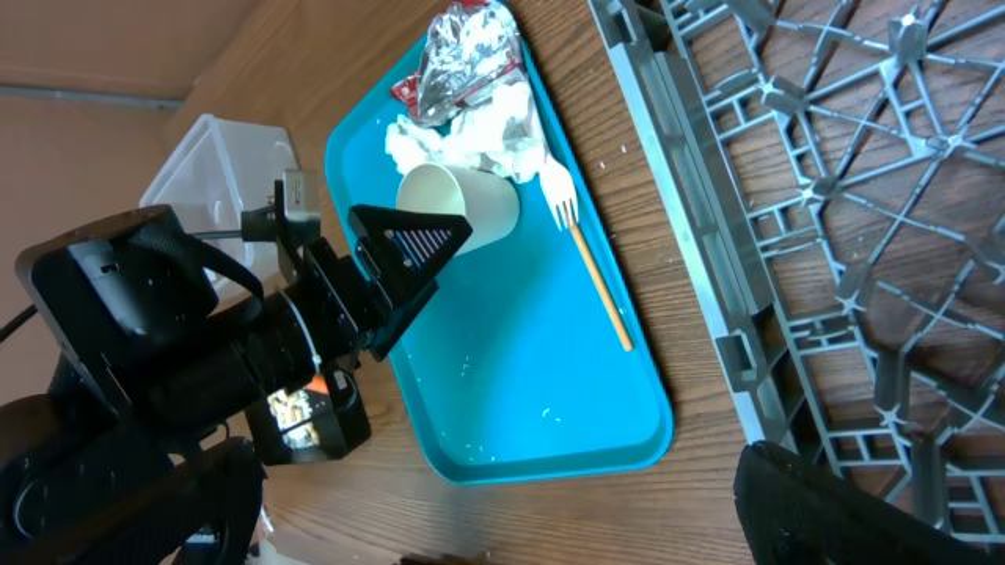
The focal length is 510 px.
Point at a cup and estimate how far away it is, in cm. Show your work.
Pixel: (442, 189)
Edges: (417, 167), (506, 235)
Size in pixels = √((506 - 417)² + (235 - 167)²) = 112 px
Actual size ≈ 9.0 cm
Depth = focal length · actual size / size in pixels = 510 · 9.0 / 112 = 41.0 cm
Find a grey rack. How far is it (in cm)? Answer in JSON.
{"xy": [770, 338], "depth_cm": 30.0}
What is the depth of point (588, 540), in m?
0.461
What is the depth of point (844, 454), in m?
0.308
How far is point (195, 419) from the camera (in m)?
0.270
